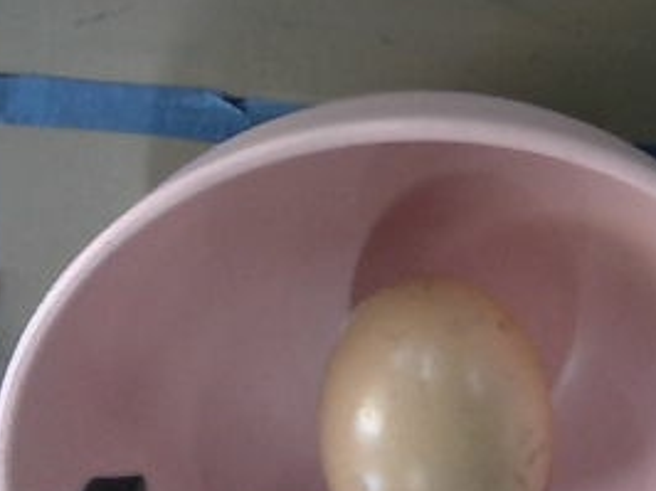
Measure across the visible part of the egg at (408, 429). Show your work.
Real size ≈ 4.1 cm
Edge pixels: (319, 429), (551, 429)
Size in the image = 551 − 319 = 232 px
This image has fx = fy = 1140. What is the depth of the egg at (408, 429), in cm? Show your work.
Distance from the camera = focal length × real size ÷ size in the image = 1140 × 4.1 ÷ 232 = 20.1 cm
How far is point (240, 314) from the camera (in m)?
0.216
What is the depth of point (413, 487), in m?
0.192
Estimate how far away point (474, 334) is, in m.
0.198
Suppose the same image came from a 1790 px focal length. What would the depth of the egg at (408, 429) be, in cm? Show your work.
Distance from the camera = focal length × real size ÷ size in the image = 1790 × 4.1 ÷ 232 = 31.6 cm
